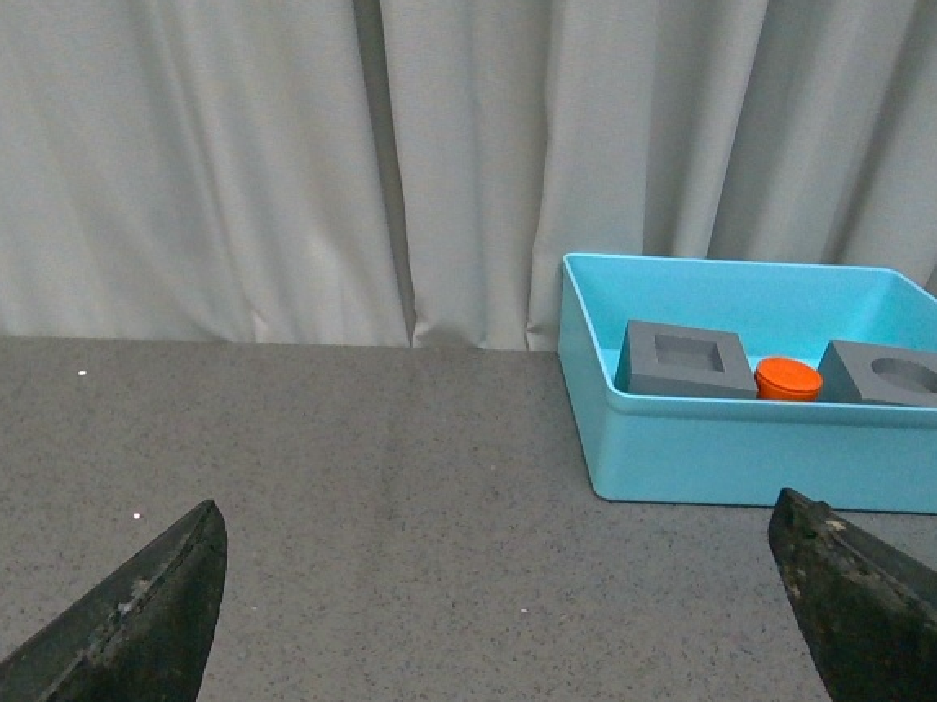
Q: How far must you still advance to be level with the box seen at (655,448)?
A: 29.4 centimeters
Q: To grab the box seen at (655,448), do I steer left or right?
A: Right
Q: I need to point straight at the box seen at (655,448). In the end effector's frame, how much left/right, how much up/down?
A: Right 14.8 centimeters and down 19.0 centimeters
